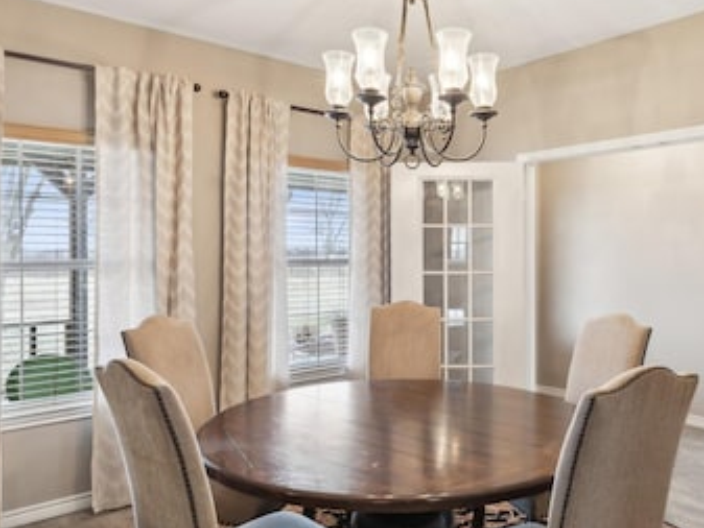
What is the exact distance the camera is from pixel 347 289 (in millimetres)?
4413

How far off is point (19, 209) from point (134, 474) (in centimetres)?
203

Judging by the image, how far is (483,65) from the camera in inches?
84.5

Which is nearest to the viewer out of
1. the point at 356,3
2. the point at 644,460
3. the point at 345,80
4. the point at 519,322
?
the point at 644,460

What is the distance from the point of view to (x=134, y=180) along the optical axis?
344 centimetres

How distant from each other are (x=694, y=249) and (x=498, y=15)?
2662 mm

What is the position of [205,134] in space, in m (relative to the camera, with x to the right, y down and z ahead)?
(-0.83, -0.76, 3.75)

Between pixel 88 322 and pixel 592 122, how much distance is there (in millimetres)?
3009

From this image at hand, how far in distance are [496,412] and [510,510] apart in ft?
3.63

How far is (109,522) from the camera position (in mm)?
3266

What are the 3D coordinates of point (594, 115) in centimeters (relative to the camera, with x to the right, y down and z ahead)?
(145, -88, 355)

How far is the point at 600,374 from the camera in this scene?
8.55 feet

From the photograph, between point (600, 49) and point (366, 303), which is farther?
point (366, 303)

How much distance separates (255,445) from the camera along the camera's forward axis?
2.03 meters

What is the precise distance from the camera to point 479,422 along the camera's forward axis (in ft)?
7.29

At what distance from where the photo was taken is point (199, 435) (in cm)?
219

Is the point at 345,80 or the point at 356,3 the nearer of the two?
the point at 345,80

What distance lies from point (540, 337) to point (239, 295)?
10.1ft

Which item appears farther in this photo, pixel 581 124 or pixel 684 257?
pixel 684 257

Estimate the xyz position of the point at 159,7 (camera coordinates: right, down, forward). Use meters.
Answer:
(-0.96, -1.32, 3.30)

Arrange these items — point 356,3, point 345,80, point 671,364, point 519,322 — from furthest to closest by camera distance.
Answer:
1. point 671,364
2. point 519,322
3. point 356,3
4. point 345,80

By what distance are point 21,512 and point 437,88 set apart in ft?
9.35

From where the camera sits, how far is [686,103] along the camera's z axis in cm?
308
